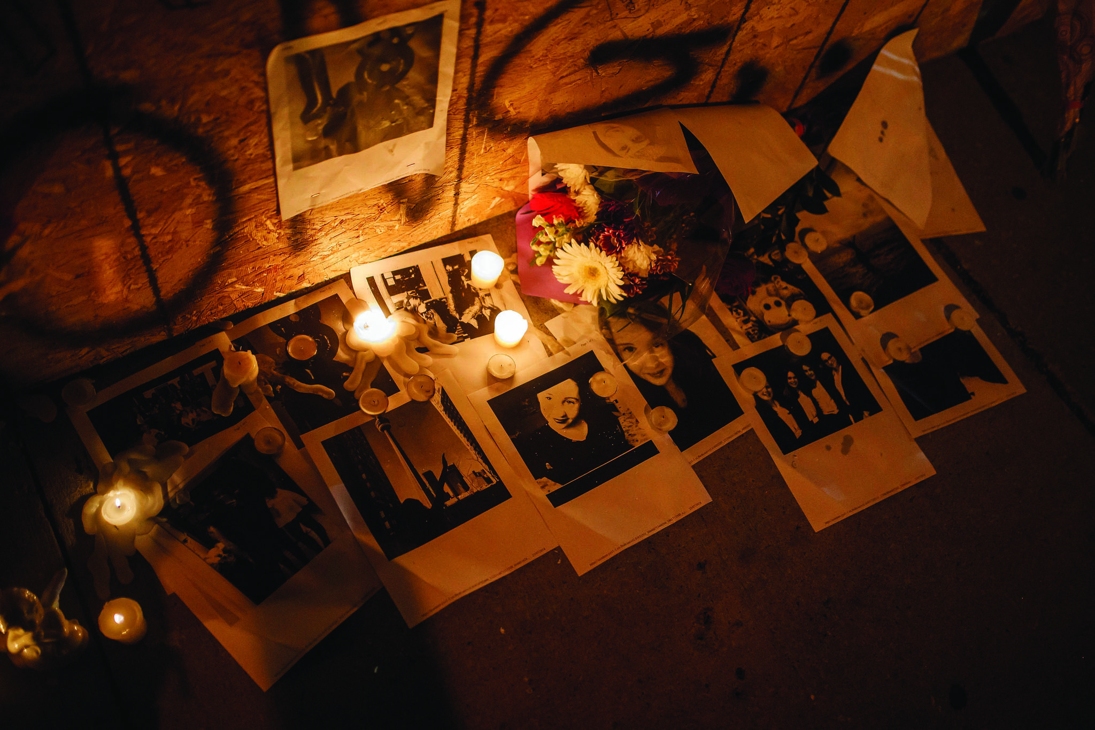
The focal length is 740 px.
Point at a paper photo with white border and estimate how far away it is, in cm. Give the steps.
Pixel: (260, 553)
Edges: (207, 450), (308, 649)
Size in pixels = √((308 − 207)² + (649 − 450)²) = 223 px
True size ≈ 26.8 cm
Depth = focal length × true size ÷ size in pixels = 740 × 26.8 ÷ 223 = 88.9 cm
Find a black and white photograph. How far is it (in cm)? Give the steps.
Pixel: (826, 421)
Edges: (766, 340), (883, 498)
Size in pixels = √((883 − 766)² + (498 − 340)²) = 197 px
True size ≈ 27.7 cm
Depth = focal length × true size ÷ size in pixels = 740 × 27.7 ÷ 197 = 104.1 cm
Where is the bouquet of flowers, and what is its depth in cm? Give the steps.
Pixel: (650, 207)
Edges: (519, 268), (797, 137)
Size in pixels = √((797 − 519)² + (268 − 137)²) = 307 px
True size ≈ 39.1 cm
Depth = focal length × true size ÷ size in pixels = 740 × 39.1 ÷ 307 = 94.2 cm
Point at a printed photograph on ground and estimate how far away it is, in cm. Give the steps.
Pixel: (414, 474)
Edges: (326, 454), (508, 491)
Size in pixels = √((508 − 326)² + (491 − 454)²) = 186 px
True size ≈ 23.8 cm
Depth = focal length × true size ÷ size in pixels = 740 × 23.8 ÷ 186 = 94.7 cm
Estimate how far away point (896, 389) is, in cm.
106.9
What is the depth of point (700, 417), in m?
1.020
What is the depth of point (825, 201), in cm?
115.9
